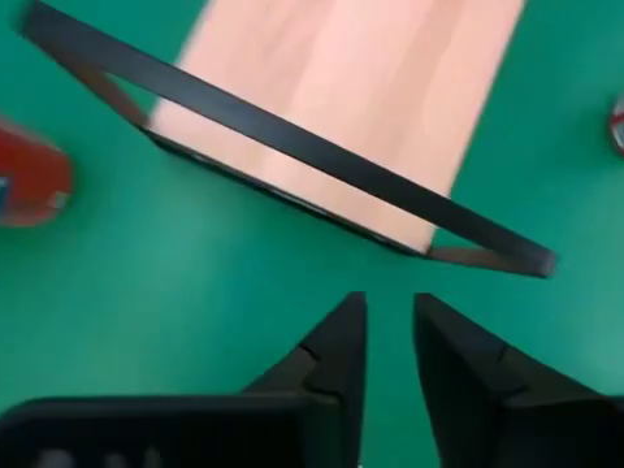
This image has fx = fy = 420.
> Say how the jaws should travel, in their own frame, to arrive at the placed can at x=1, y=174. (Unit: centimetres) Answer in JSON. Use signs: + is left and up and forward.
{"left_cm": 18.2, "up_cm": 1.5, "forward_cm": 10.6}
